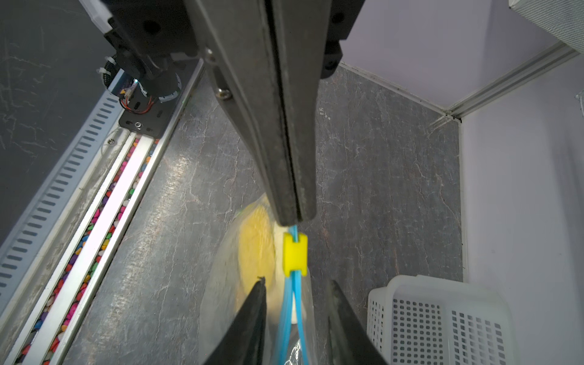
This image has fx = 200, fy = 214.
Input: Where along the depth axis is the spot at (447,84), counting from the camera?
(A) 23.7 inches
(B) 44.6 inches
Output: A
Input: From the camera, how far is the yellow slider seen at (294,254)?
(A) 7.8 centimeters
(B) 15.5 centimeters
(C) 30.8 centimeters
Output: A
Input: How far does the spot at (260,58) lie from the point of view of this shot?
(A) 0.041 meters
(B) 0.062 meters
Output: B
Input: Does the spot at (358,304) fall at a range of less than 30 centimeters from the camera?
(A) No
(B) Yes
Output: A
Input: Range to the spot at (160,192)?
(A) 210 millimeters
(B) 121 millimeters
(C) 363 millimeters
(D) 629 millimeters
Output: C
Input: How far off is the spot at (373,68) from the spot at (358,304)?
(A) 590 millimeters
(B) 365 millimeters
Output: A
